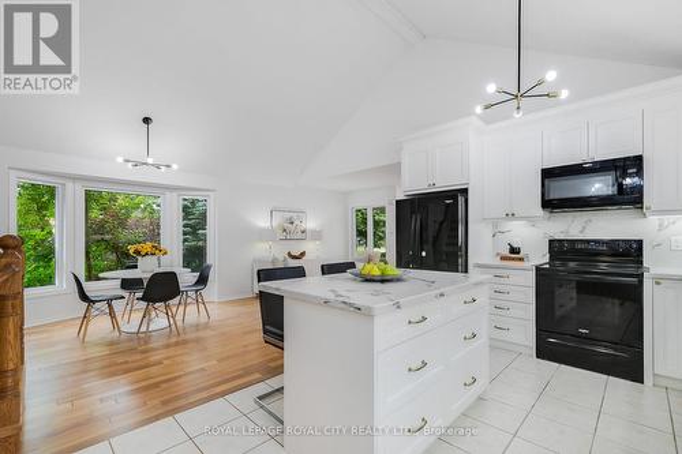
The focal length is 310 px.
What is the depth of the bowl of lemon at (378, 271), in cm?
199.7
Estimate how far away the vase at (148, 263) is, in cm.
397.9
